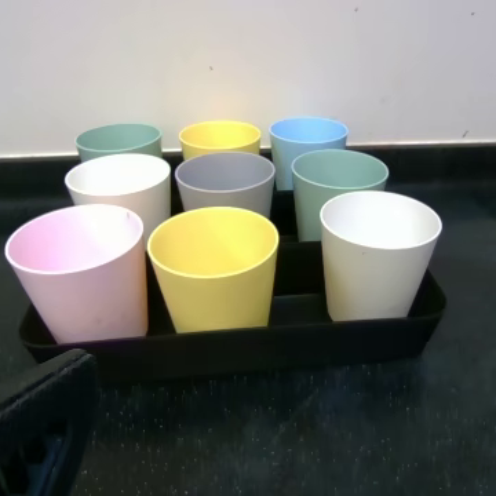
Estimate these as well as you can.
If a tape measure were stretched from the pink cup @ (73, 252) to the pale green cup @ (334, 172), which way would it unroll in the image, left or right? right
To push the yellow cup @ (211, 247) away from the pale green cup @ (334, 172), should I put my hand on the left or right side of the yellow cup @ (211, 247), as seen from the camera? right
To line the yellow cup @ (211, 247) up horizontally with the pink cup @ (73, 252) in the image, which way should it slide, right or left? left
